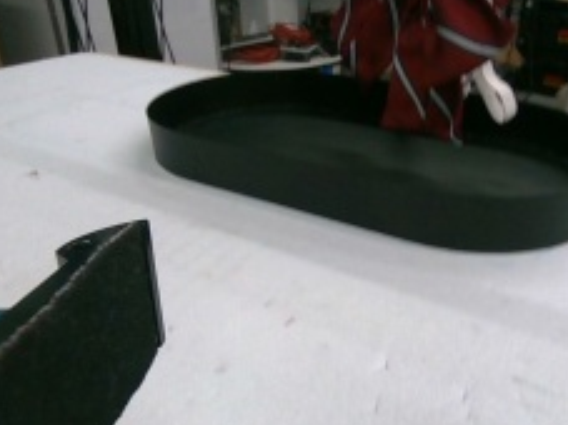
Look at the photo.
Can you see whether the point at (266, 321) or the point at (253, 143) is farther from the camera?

The point at (253, 143).

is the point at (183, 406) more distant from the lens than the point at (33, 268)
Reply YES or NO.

NO.

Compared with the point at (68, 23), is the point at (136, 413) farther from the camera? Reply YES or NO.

NO.

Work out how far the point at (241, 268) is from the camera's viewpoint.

0.243 m.

